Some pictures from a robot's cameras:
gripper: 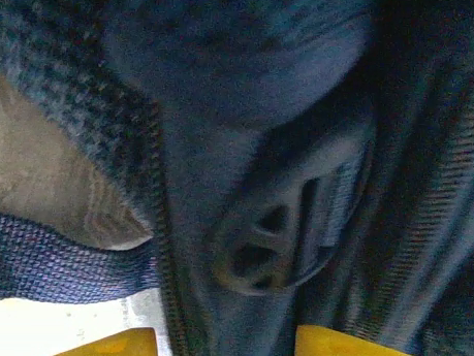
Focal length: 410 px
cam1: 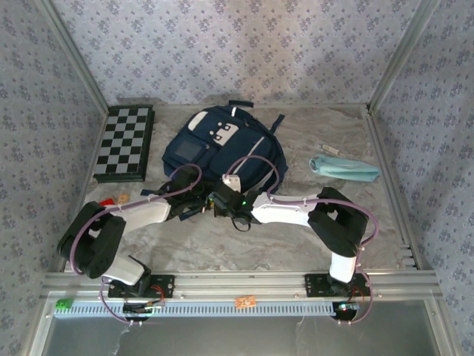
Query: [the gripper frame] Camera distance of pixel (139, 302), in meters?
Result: 0.135 m
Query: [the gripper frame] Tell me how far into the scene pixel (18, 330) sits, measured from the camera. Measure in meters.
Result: 0.107 m
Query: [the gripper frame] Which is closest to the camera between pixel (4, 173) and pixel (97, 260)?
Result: pixel (4, 173)
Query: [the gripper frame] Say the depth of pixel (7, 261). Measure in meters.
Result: 0.090 m
